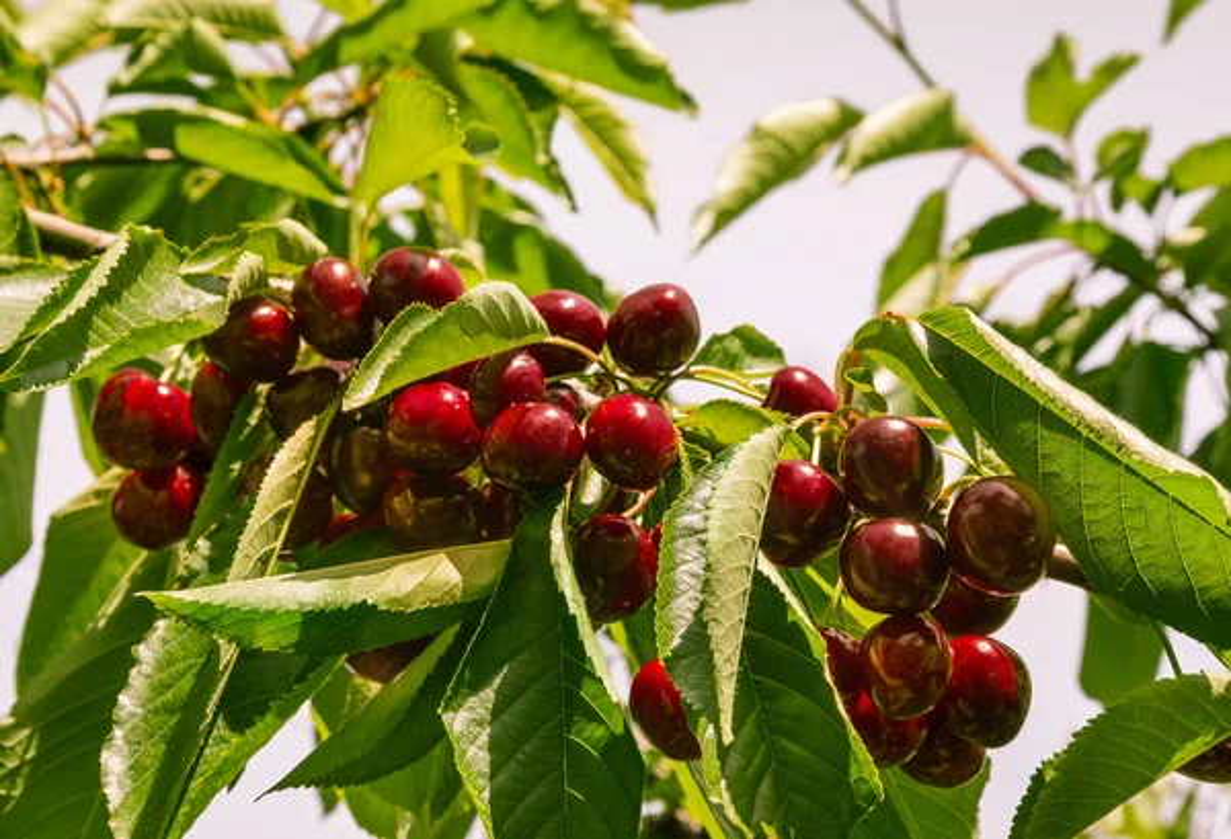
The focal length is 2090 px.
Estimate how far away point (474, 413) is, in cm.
50.8
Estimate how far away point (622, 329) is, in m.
0.531
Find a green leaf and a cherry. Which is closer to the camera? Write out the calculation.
Green leaf: at (715, 575), depth ~ 41.7 cm
Cherry: at (1002, 534), depth ~ 46.1 cm
Comparison: 41.7 < 46.1
Closer to the camera: green leaf
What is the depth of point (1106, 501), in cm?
45.6
